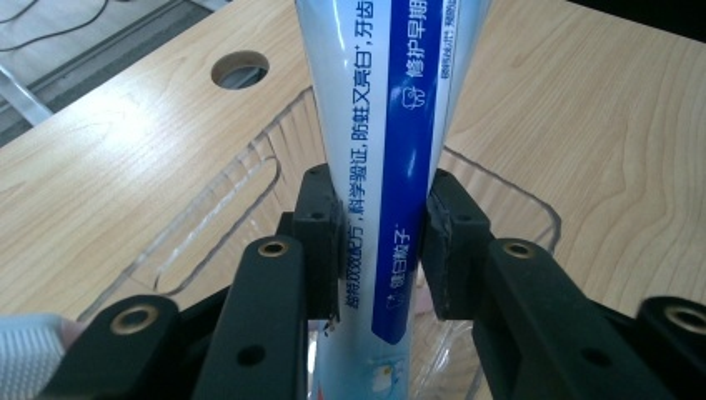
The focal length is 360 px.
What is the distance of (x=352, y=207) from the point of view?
88 mm

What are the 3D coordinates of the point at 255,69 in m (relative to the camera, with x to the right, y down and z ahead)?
(-0.084, -0.114, 0.316)

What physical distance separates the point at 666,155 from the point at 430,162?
252mm

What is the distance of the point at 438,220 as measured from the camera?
85 millimetres

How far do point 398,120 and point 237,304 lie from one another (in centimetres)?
5.1

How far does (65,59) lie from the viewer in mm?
1247

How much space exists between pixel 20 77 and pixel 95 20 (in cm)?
34.0

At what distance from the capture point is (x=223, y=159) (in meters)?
0.254

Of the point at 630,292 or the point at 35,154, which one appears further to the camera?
the point at 35,154

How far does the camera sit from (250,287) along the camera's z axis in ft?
0.210

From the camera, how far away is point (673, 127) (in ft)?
0.839

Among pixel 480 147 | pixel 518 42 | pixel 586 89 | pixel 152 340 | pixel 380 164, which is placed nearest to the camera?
pixel 152 340

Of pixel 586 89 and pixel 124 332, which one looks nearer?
pixel 124 332

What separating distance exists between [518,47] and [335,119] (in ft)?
0.947

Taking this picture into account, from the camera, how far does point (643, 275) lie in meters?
0.201

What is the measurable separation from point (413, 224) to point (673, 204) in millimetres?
230

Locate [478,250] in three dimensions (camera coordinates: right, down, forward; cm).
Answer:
(2.8, 1.1, 8.0)

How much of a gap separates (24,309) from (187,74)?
0.660 feet

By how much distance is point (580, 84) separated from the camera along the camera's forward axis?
282 millimetres

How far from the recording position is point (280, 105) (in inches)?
11.02

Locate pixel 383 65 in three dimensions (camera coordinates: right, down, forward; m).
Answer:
(0.007, -0.029, 0.078)

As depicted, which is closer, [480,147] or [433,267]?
[433,267]

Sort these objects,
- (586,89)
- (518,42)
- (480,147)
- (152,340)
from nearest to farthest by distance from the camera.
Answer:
(152,340) < (480,147) < (586,89) < (518,42)
